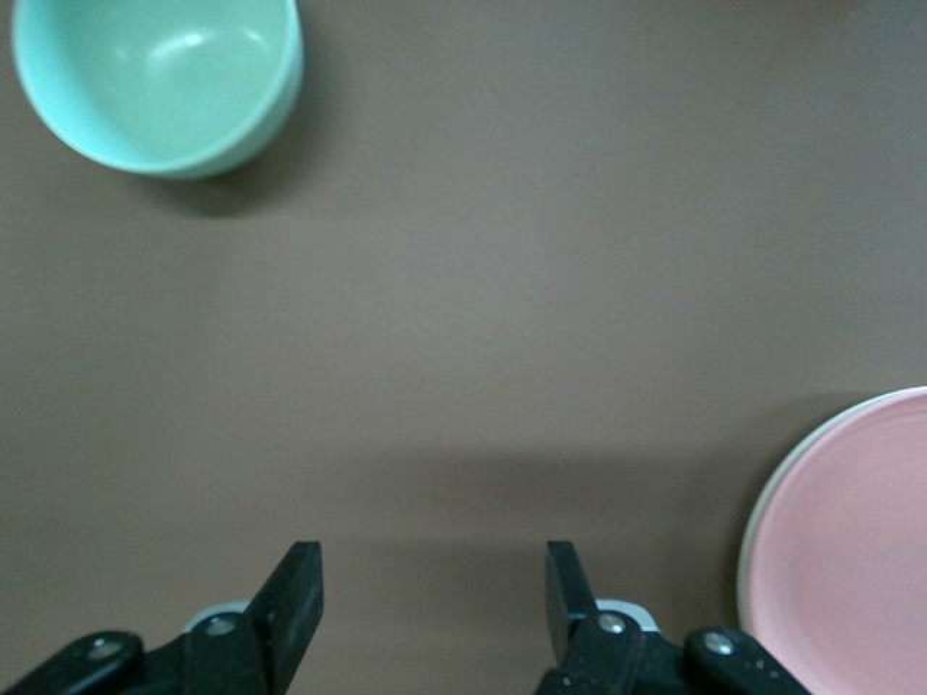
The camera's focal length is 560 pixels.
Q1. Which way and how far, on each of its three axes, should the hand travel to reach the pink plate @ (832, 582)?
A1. Estimate: 19.2 cm to the right, 6.2 cm down and 10.9 cm forward.

